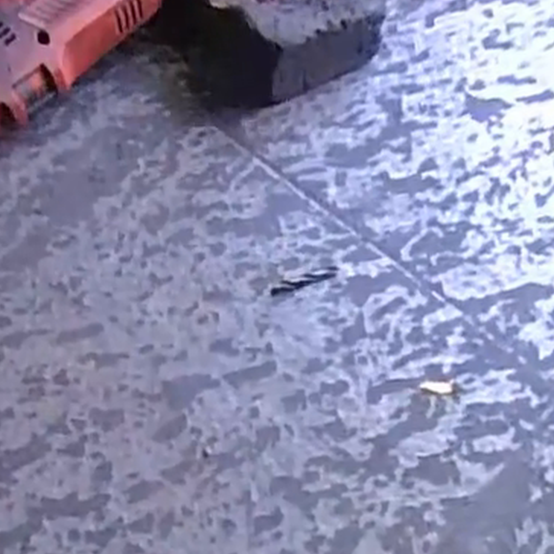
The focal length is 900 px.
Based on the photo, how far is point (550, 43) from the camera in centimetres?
68.5

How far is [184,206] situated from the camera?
1.911 ft

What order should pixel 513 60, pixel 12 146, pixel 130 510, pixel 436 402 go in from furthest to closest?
pixel 513 60
pixel 12 146
pixel 436 402
pixel 130 510

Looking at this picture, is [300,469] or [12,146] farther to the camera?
[12,146]

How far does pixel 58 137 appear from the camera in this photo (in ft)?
1.967

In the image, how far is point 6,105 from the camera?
0.551 meters

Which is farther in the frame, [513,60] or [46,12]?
[513,60]

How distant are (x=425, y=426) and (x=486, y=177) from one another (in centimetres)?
18.5

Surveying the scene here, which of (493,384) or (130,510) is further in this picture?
(493,384)

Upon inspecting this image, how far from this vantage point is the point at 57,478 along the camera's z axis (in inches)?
19.01

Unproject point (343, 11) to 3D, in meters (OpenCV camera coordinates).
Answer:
(0.043, -0.177, 0.598)

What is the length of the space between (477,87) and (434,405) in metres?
0.251

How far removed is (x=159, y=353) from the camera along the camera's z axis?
528mm

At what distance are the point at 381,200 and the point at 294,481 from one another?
0.658ft

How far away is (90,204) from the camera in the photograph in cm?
57.5

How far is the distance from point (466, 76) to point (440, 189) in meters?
0.104

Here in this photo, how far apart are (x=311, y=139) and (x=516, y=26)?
0.644 feet

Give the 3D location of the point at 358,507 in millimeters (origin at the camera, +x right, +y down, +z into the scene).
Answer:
(42, 123, 494)

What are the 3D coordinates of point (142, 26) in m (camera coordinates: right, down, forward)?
(-0.095, -0.177, 0.624)

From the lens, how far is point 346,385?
20.87 inches

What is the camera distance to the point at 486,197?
1.988 feet

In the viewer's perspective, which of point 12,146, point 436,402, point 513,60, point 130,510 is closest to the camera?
point 130,510

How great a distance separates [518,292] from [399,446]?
5.11 inches
